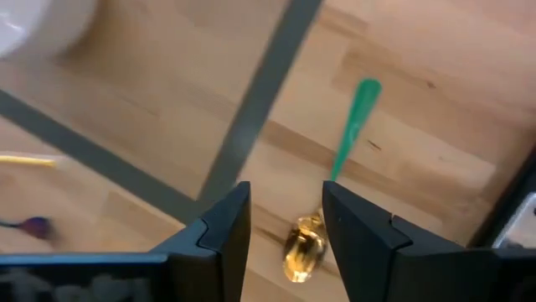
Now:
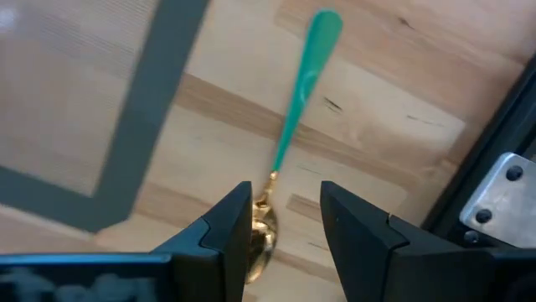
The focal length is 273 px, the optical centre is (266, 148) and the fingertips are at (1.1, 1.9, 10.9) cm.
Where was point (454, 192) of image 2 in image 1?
[488, 228]
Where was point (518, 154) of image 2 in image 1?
out of view
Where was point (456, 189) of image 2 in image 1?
[490, 225]
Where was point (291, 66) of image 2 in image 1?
[342, 116]
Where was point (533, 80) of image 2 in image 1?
out of view
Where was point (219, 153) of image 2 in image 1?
[286, 177]
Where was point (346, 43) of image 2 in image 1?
[385, 101]
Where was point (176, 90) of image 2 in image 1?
[260, 130]
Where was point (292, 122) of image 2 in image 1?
[342, 156]
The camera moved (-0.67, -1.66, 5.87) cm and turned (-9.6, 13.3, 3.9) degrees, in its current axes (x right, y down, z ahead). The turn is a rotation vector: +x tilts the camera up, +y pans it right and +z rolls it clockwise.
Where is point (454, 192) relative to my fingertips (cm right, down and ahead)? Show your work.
In image 1: (488, 228)
Lens distortion: small
Without the rotation = (488, 228) rotated by (9.6, -13.3, -3.9) degrees = (396, 162)
Disparity in x = 396 - 454 = -58 px
Pixels from centre = 396 - 266 = 130 px
Depth = (focal length × move right - pixels from centre × move ahead) / disparity = (273 × (-0.67) - 130 × 5.87) / (-58) = (-182.91 - 763.1) / (-58) = -946.01 / (-58) = 16.3 cm
Right of the camera ≈ 11.4 cm
Down from the camera ≈ 2.7 cm
From the fingertips = (right, down, depth) - fingertips = (11.4, 2.7, 16.3) - (1.1, 1.9, 10.9) = (10.3, 0.8, 5.4) cm
Is that point where the fingertips would close? no
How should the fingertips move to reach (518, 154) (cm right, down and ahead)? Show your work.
In image 1: out of view, so can't triangulate
Depth by eye ≈ 14.8 cm
Right of the camera ≈ 13.9 cm
Down from the camera ≈ 0.4 cm
From the fingertips = (right, down, depth) - fingertips = (13.9, 0.4, 14.8) - (1.1, 1.9, 10.9) = (12.8, -1.5, 3.9) cm
Is that point where the fingertips would close? no
